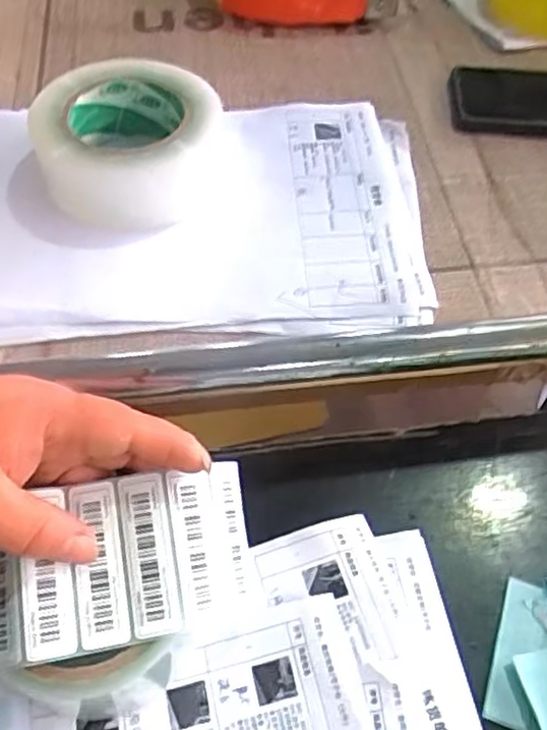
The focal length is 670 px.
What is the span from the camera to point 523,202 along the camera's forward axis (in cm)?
46.8

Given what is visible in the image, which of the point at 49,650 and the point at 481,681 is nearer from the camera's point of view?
the point at 49,650

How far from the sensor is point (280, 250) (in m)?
0.436

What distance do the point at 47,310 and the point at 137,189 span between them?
3.93 inches

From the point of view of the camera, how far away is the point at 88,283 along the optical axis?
0.429 metres

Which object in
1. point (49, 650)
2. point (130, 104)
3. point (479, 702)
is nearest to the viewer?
point (49, 650)

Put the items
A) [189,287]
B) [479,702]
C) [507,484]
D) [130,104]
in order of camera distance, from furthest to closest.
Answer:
[130,104] → [189,287] → [507,484] → [479,702]

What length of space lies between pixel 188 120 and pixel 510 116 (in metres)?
0.245

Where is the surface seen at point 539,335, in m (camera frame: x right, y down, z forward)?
(0.145, -0.016, 0.361)

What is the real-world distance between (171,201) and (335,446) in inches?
7.59

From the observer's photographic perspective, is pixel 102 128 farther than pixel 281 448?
Yes

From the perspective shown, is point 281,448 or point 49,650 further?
point 281,448

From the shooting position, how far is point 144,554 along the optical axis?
299 mm

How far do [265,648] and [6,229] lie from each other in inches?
12.56

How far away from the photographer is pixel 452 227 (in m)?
0.453

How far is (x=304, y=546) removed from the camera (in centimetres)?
35.8

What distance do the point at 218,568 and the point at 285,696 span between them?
0.071 metres

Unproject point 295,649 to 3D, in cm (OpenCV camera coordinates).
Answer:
(1.1, 13.9, 32.6)

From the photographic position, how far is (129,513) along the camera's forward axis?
303mm

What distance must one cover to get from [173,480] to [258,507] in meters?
0.080

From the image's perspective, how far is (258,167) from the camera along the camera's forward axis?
0.480m

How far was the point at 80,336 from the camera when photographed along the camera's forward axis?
40.4cm

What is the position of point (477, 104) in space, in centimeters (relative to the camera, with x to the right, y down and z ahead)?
(15.7, -20.0, 51.7)
